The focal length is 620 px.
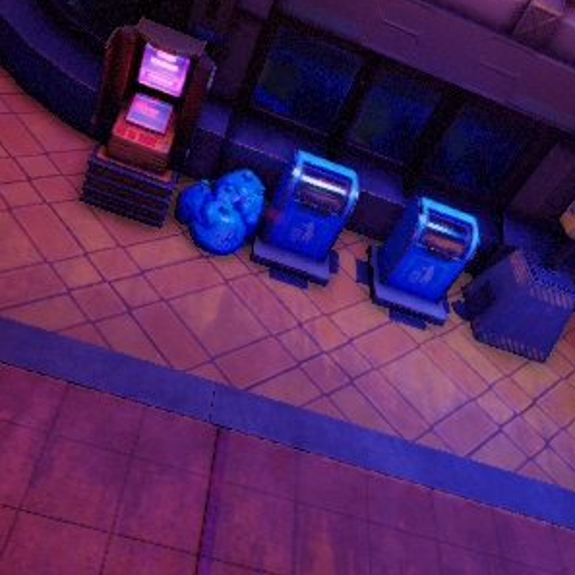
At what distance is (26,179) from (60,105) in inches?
60.6

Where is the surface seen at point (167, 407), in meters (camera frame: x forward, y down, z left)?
(5.53, 1.11, 1.11)

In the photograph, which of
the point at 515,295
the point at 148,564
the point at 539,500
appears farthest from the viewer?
the point at 515,295

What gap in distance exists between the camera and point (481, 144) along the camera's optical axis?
29.3 feet

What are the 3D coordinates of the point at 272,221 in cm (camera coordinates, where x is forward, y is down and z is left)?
(758, -77, 22)

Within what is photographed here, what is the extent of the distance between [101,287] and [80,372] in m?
1.17

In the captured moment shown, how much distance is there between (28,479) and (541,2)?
7203mm

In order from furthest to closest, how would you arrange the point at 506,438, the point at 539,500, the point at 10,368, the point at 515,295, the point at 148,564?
the point at 515,295
the point at 506,438
the point at 539,500
the point at 10,368
the point at 148,564

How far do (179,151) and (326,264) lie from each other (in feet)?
7.68

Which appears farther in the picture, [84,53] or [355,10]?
[84,53]

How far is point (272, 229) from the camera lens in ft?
25.2

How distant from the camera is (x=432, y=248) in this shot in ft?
25.3

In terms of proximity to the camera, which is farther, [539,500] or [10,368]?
[539,500]

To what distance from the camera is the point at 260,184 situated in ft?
26.6

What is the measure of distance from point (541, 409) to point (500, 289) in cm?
160

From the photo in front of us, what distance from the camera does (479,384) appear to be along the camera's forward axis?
25.0 ft

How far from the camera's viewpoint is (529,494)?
21.5ft

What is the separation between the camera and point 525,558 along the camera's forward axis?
5934 millimetres

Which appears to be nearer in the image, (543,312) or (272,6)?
(272,6)

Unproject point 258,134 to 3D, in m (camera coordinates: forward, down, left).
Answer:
(8.46, -2.02, 0.42)

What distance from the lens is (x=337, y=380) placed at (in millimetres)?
6698

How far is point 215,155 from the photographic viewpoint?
8.22m

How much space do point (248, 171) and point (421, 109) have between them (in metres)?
2.53
